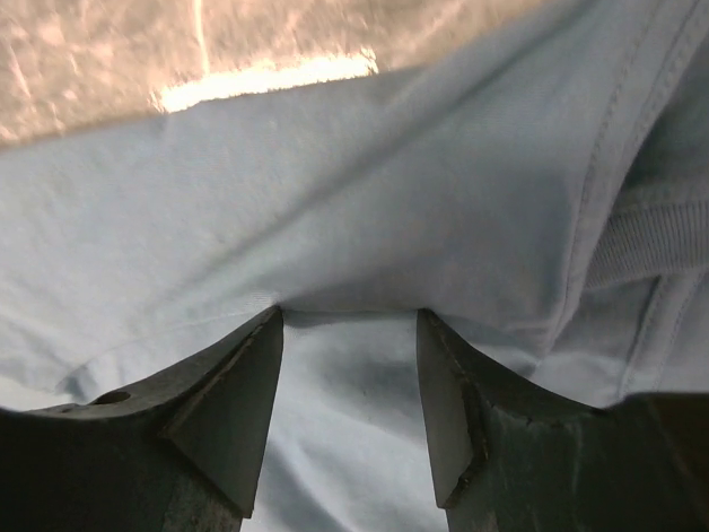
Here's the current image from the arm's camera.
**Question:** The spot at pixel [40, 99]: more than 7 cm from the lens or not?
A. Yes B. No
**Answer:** A

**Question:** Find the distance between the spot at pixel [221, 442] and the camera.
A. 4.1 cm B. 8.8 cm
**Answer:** B

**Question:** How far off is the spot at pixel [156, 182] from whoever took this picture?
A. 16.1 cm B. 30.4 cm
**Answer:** A

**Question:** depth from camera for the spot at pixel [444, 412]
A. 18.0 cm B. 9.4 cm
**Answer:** B

